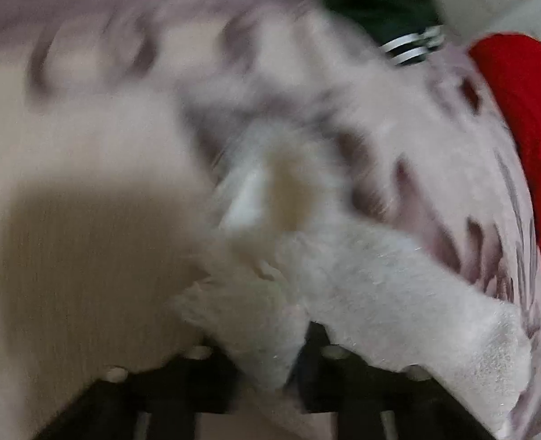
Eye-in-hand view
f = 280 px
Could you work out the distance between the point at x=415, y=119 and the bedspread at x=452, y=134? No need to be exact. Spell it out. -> eight centimetres
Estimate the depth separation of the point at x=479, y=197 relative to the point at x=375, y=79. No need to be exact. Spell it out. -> three centimetres
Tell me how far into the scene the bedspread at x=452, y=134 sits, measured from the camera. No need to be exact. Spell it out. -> twenty-seven centimetres
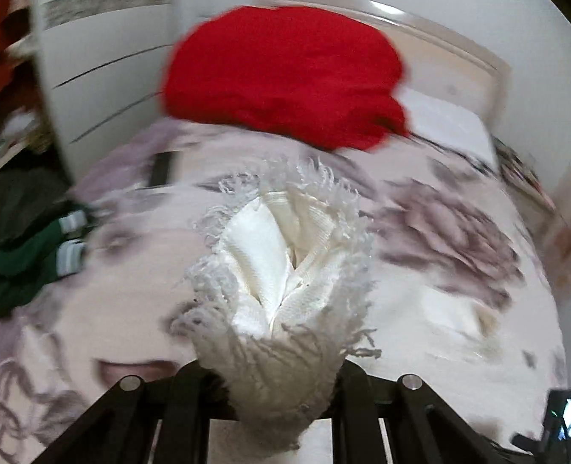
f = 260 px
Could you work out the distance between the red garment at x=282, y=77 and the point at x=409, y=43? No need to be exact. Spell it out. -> eighty-five centimetres
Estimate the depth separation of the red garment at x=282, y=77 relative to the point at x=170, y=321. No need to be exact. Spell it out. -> forty-one centimetres
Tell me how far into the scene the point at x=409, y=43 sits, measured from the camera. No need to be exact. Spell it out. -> one hundred one centimetres
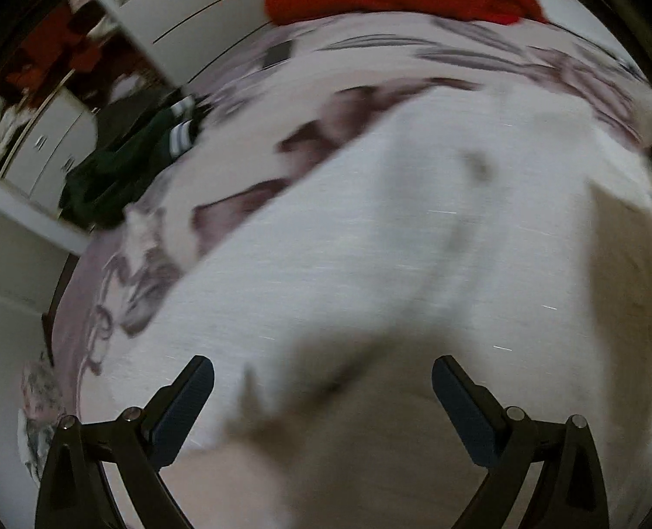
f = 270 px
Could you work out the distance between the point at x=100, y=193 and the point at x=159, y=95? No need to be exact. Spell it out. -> twenty-two centimetres
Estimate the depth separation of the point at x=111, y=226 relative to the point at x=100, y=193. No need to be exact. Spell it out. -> eight centimetres
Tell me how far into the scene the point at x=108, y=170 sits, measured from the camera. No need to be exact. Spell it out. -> thirty-one centimetres
